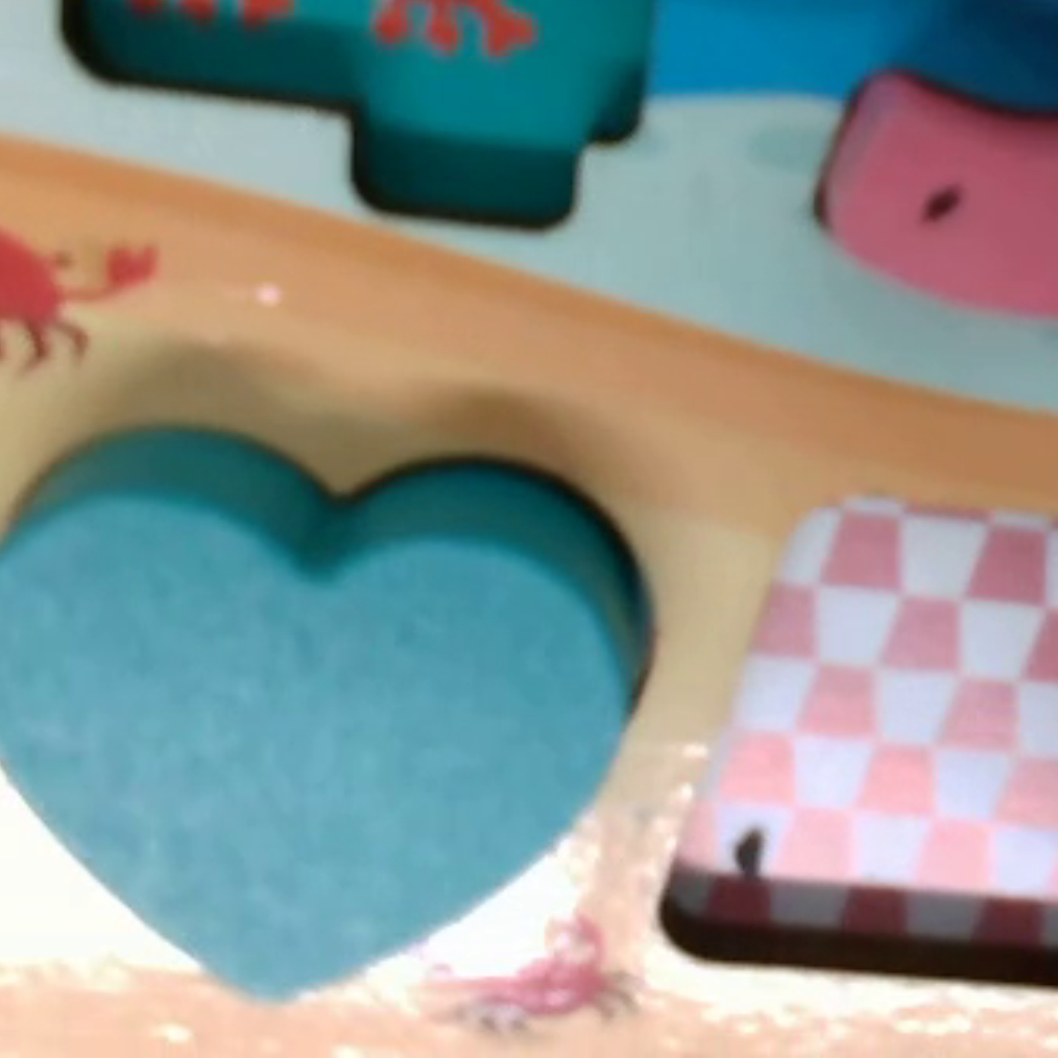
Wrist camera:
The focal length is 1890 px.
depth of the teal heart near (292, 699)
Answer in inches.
4.3
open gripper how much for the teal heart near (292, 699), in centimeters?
3.5
